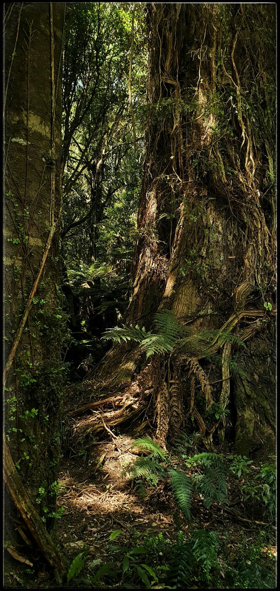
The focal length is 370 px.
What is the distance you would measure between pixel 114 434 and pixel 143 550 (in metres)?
1.30

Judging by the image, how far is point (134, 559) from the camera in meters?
2.10

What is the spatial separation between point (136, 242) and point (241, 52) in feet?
8.65

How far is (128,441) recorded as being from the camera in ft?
10.7

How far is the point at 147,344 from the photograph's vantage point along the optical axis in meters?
3.18

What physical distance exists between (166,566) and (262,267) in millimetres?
3019

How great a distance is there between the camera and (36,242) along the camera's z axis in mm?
2039

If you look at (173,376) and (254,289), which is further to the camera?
(254,289)

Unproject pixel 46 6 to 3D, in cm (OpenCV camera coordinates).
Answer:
(-55, -171, 217)

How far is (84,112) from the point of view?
19.9ft

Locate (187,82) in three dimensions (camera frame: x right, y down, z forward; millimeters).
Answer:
(561, -2540, 4391)

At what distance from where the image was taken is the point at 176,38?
4.39 meters

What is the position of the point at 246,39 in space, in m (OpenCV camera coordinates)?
(1.28, -3.10, 4.45)

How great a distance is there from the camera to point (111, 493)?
287 cm

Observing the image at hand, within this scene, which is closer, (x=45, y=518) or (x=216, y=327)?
(x=45, y=518)

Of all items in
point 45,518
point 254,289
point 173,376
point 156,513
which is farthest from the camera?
point 254,289

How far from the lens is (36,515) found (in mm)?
1807

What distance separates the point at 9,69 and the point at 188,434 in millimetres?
3018

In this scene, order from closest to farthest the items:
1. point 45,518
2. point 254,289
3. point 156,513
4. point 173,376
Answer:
1. point 45,518
2. point 156,513
3. point 173,376
4. point 254,289

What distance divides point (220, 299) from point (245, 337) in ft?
1.57

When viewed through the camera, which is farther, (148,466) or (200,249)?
(200,249)

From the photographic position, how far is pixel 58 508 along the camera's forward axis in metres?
2.19

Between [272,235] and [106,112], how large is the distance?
391 centimetres
